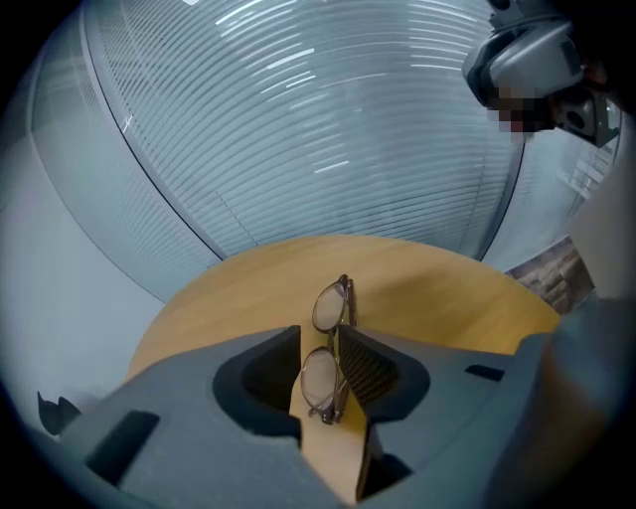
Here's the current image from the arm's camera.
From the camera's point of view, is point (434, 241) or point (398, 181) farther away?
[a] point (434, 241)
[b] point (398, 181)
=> a
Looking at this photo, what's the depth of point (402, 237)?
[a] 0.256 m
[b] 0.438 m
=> b
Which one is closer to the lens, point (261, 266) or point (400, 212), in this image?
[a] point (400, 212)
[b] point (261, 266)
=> b
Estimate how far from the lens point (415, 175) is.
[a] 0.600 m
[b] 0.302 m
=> b
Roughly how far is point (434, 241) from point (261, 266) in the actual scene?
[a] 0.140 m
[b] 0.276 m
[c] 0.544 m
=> c
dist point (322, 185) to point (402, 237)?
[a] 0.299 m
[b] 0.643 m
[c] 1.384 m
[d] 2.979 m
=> a
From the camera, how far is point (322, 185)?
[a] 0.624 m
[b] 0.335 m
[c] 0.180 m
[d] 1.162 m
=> b
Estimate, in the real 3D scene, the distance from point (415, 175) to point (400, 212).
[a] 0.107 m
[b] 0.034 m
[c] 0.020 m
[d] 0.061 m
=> a
